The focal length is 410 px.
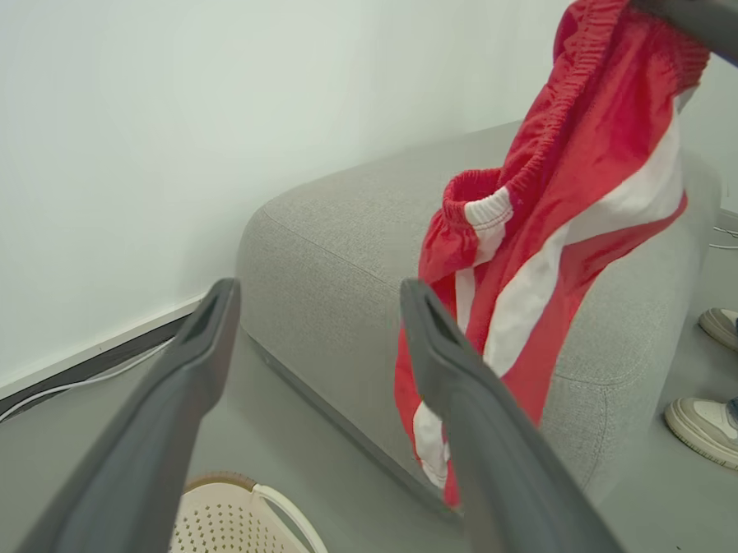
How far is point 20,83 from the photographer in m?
0.380

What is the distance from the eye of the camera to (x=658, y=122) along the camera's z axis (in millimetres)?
187

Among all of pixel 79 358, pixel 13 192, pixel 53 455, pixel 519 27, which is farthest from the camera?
pixel 519 27

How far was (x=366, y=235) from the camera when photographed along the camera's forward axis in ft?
1.629

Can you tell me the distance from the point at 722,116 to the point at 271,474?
1.637 m

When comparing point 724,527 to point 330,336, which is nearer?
point 330,336

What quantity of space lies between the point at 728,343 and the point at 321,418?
83.9 centimetres

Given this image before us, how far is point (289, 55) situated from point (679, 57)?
1.973 ft

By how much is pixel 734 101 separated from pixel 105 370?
1.812m

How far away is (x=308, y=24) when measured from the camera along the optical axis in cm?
64.7

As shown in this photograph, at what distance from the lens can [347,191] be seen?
23.04 inches

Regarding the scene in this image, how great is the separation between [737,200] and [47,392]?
1958 mm

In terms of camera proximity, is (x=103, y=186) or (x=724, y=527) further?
(x=724, y=527)

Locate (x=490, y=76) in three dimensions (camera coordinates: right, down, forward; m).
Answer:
(0.357, -0.595, 1.241)

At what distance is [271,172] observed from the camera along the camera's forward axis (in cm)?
74.0

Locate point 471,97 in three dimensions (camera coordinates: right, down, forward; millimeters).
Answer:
(296, -523, 1217)

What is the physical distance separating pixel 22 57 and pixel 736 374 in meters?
1.237

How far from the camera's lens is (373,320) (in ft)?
1.467

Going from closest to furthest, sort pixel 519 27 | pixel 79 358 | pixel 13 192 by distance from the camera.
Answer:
pixel 13 192 < pixel 79 358 < pixel 519 27

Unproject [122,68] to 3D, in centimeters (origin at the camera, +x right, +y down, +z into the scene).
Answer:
(-31.1, -26.6, 46.0)

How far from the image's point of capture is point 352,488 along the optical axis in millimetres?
545

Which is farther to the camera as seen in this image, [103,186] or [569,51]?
[103,186]

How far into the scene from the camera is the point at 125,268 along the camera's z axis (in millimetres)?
587
